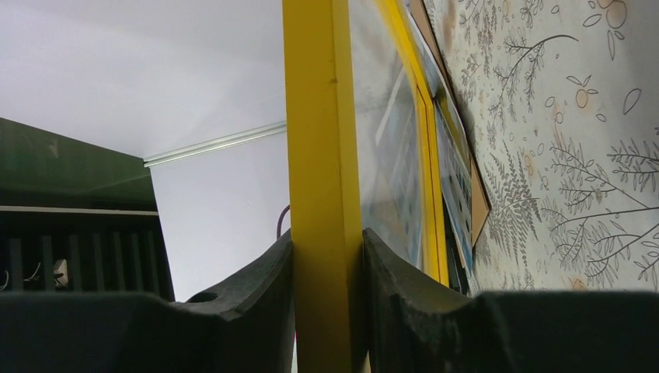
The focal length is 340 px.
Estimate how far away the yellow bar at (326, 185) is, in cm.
12.0
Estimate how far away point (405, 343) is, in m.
0.061
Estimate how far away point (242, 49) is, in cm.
64.0
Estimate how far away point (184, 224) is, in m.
1.156
